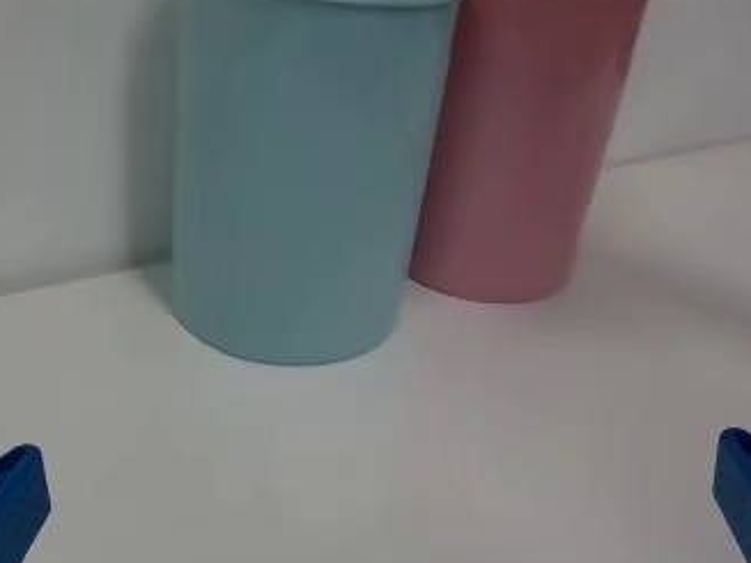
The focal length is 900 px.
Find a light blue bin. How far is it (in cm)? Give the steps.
Location: (306, 109)
Opposite edges: (178, 148), (428, 153)
Apparent size = √((428 − 178)² + (153 − 148)²) = 250 px
Physical size ≈ 13.3 cm
Depth = focal length × physical size ÷ apparent size = 900 × 13.3 ÷ 250 = 47.9 cm
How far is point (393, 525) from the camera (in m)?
0.397
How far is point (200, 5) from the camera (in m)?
0.438
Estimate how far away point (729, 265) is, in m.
0.695
